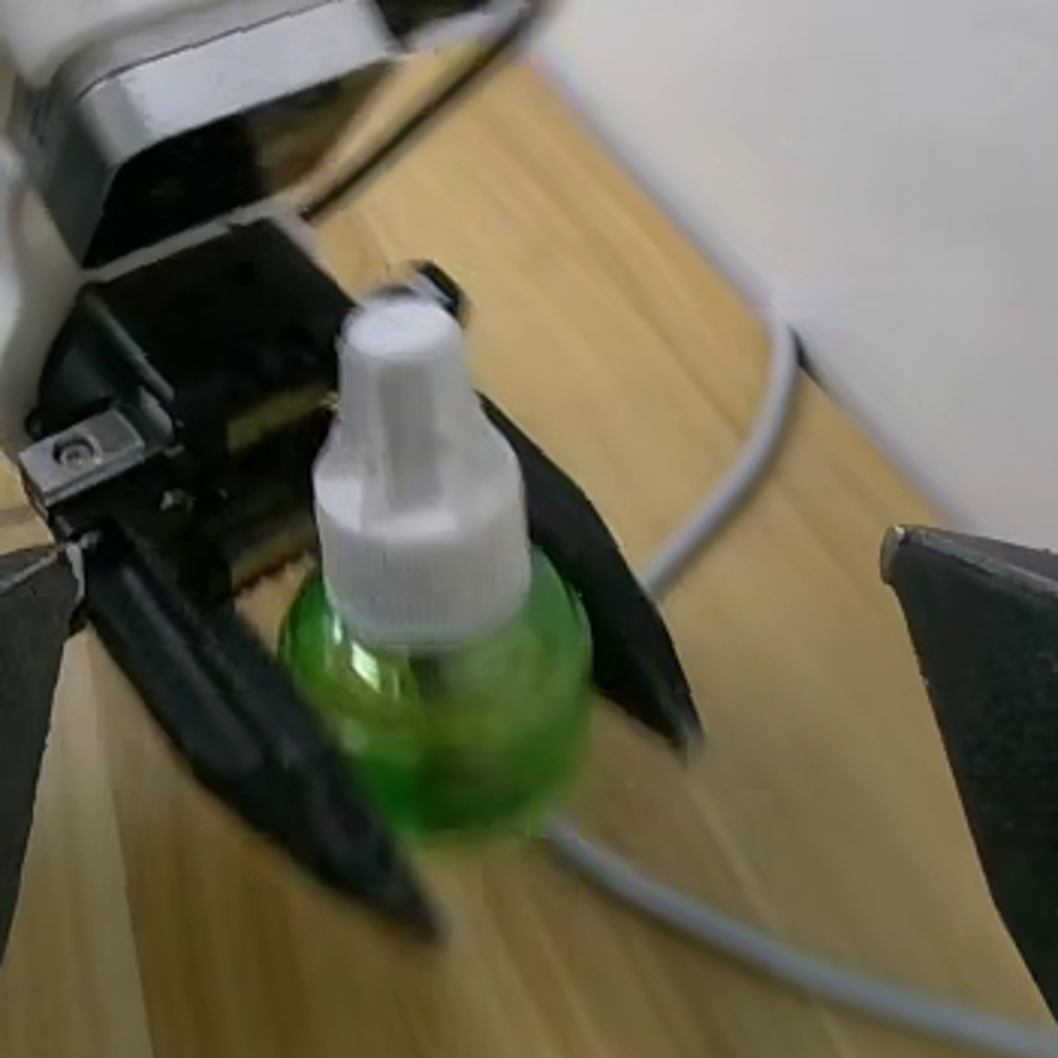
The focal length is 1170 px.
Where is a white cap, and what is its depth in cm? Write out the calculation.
Location: (417, 480)
Edges: (313, 482), (517, 461)
Size in pixels = sqrt((517 - 313)^2 + (482 - 461)^2) = 205 px
Actual size: about 2.7 cm
Distance from the camera = focal length * actual size / size in pixels = 1170 * 2.7 / 205 = 15.4 cm
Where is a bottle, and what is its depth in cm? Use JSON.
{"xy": [435, 646], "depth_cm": 15.4}
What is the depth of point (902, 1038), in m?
0.239
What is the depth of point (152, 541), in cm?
17.8
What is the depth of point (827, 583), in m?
0.322
